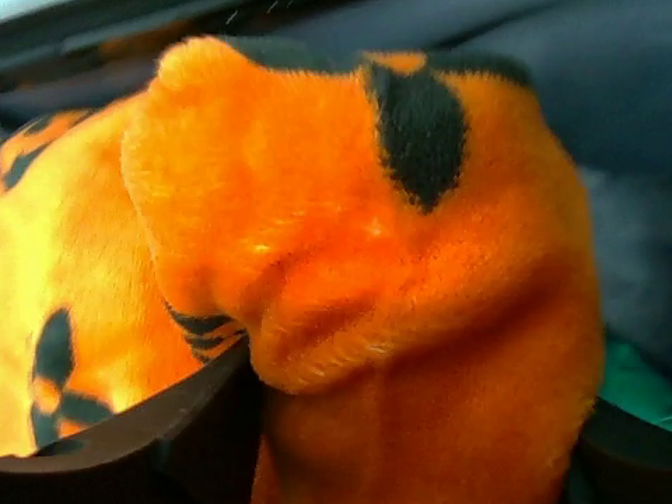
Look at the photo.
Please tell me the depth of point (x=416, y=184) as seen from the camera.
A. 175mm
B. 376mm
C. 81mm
C
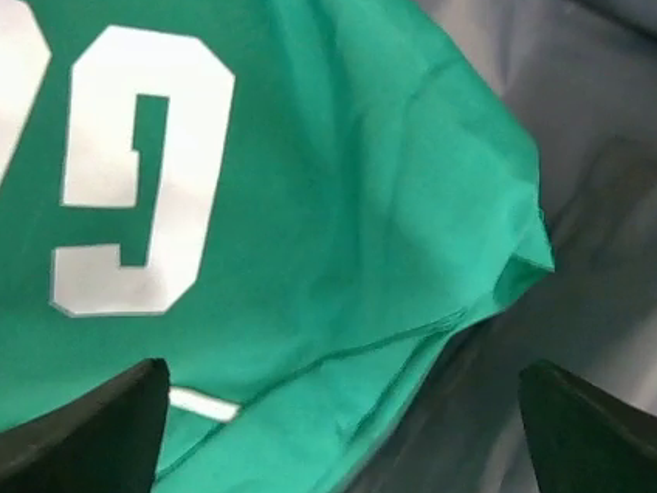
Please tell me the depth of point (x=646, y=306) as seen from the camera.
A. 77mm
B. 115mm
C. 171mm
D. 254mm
C
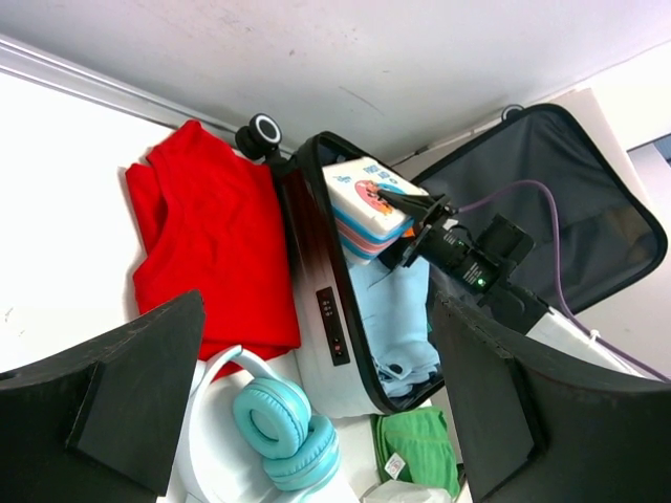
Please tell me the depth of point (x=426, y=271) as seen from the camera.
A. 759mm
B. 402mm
A
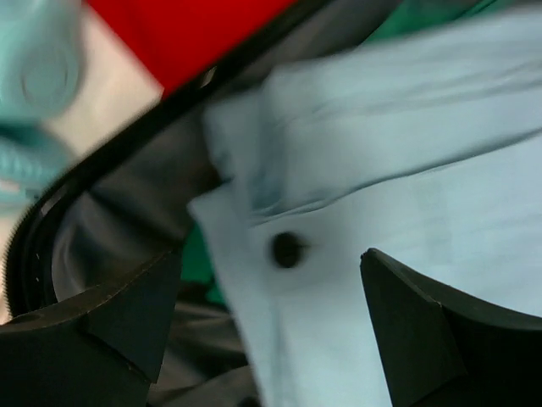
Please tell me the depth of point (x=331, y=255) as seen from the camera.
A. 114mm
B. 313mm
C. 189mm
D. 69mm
C
